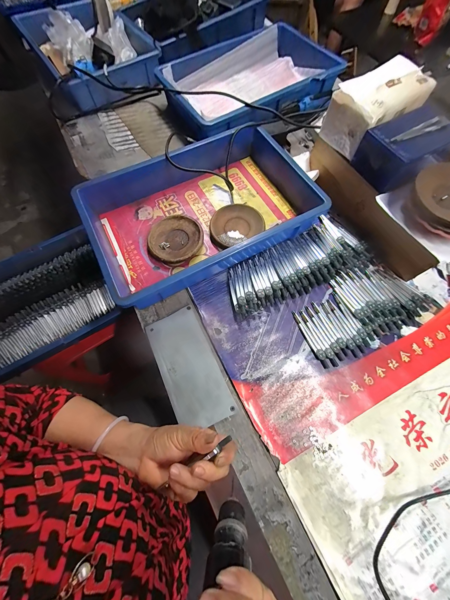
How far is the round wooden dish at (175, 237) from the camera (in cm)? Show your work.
Endpoints: (146, 241), (203, 241)
True size ≈ 12.0 cm
Apparent size = 203 − 146 = 57 px
Focal length ≈ 230 px
Distance from the camera = focal length × true size ÷ apparent size = 230 × 12.0 ÷ 57 = 48.4 cm
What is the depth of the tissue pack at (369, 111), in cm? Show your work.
Endpoints: (322, 140), (417, 65)
True size ≈ 22.2 cm
Apparent size = √((417 − 322)² + (140 − 65)²) = 121 px
Distance from the camera = focal length × true size ÷ apparent size = 230 × 22.2 ÷ 121 = 42.2 cm
